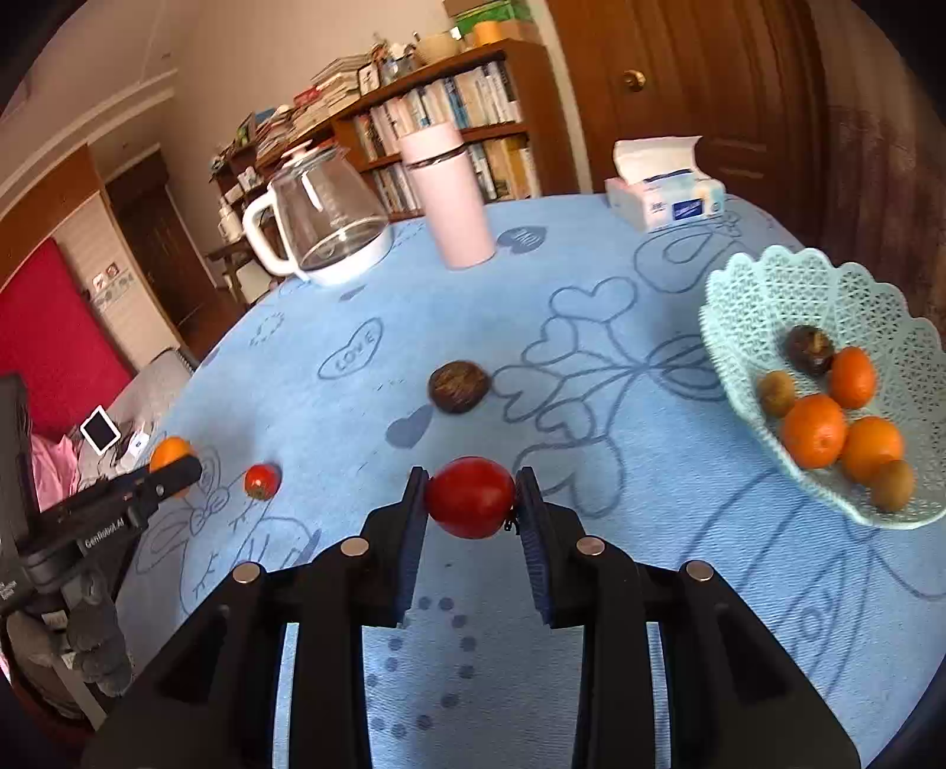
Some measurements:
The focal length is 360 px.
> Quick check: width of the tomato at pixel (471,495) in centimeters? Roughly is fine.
Approximately 3 cm.
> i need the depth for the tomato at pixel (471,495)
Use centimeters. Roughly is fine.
Approximately 11 cm.
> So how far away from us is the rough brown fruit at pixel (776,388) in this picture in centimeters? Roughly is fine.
Approximately 15 cm.
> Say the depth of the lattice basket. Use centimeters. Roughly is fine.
Approximately 19 cm.
